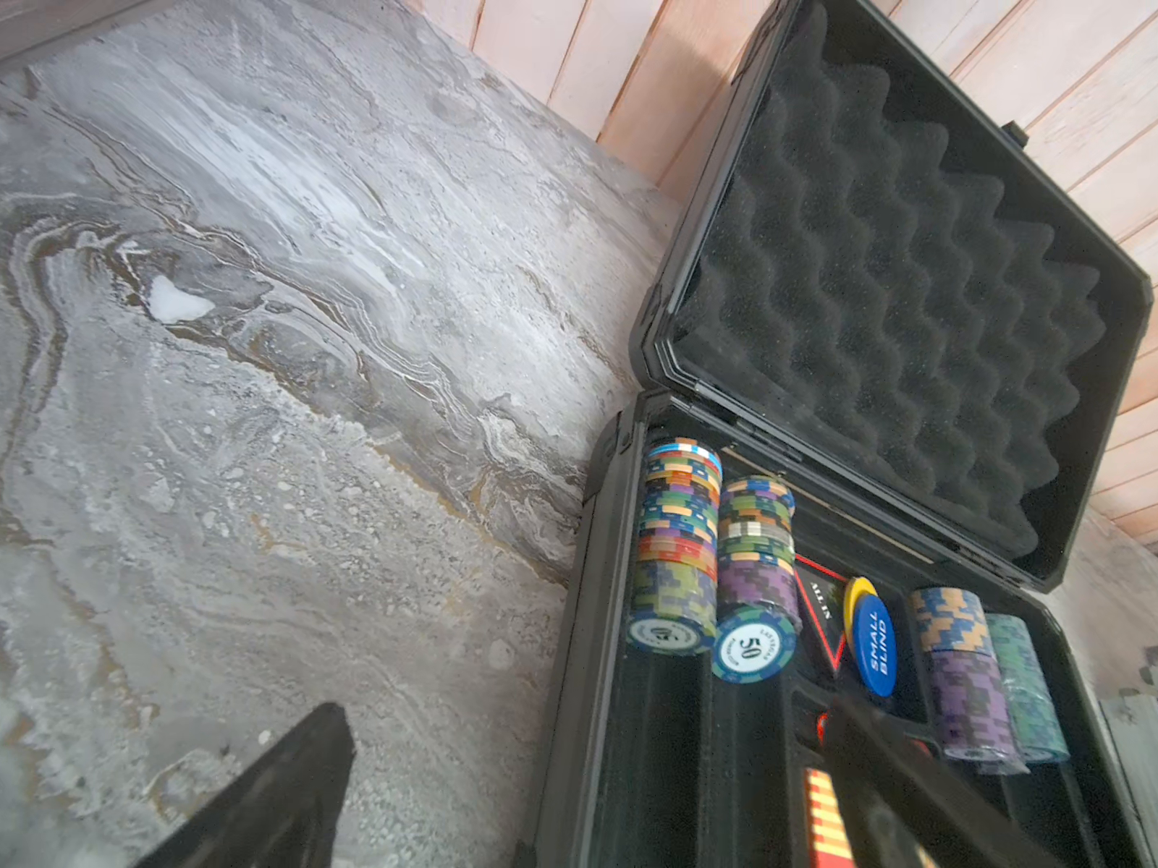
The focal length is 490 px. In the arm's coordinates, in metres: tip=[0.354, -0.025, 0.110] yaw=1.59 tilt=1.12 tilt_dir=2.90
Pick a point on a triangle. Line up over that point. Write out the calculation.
Triangle: pixel (821, 597)
Going straight down, the gripper lands at: (458, 750)
Offset right in the picture ≈ 0.177 m
Offset up in the picture ≈ 0.068 m
Picture right, in the arm's axes = (cos(yaw), sin(yaw)) = (cos(1.59), sin(1.59)) = (-0.019, 1.000)
Picture up, in the arm's axes = (-sin(yaw), cos(yaw)) = (-1.000, -0.019)
Move = offset right * picture right + offset up * picture up = 0.177 * (-0.019, 1.000) + 0.068 * (-1.000, -0.019) = (-0.071, 0.176) m
Target = tip + move = (0.354, -0.025) + (-0.071, 0.176) = (0.283, 0.151) m
Distance to move = sqrt((-0.071)^2 + 0.176^2) = 0.190 m
Already lined up (within 0.02 m)? 0.190 >= 0.02, so no
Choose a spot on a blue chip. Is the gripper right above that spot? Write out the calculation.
Blue chip: pixel (752, 644)
Going straight down, the gripper lands at: (458, 750)
Offset right in the picture ≈ 0.112 m
Offset up in the picture ≈ 0.037 m
Picture right, in the arm's axes = (cos(yaw), sin(yaw)) = (cos(1.59), sin(1.59)) = (-0.019, 1.000)
Picture up, in the arm's axes = (-sin(yaw), cos(yaw)) = (-1.000, -0.019)
Move = offset right * picture right + offset up * picture up = 0.112 * (-0.019, 1.000) + 0.037 * (-1.000, -0.019) = (-0.039, 0.111) m
Target = tip + move = (0.354, -0.025) + (-0.039, 0.111) = (0.315, 0.086) m
Distance to move = sqrt((-0.039)^2 + 0.111^2) = 0.118 m
Lined up (within 0.02 m)? 0.118 >= 0.02, so no
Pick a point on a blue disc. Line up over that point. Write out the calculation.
Blue disc: pixel (873, 646)
Going straight down, the gripper lands at: (458, 750)
Offset right in the picture ≈ 0.204 m
Offset up in the picture ≈ 0.047 m
Picture right, in the arm's axes = (cos(yaw), sin(yaw)) = (cos(1.59), sin(1.59)) = (-0.019, 1.000)
Picture up, in the arm's axes = (-sin(yaw), cos(yaw)) = (-1.000, -0.019)
Move = offset right * picture right + offset up * picture up = 0.204 * (-0.019, 1.000) + 0.047 * (-1.000, -0.019) = (-0.051, 0.203) m
Target = tip + move = (0.354, -0.025) + (-0.051, 0.203) = (0.303, 0.178) m
Distance to move = sqrt((-0.051)^2 + 0.203^2) = 0.209 m
Already lined up (within 0.02 m)? 0.209 >= 0.02, so no
